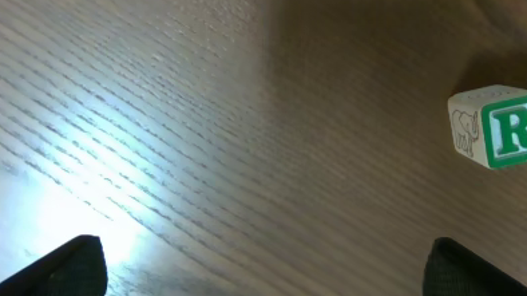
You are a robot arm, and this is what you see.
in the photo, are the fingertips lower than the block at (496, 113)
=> yes
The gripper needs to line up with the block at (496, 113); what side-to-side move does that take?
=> right by 0.102 m
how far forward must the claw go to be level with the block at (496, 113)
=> around 0.096 m
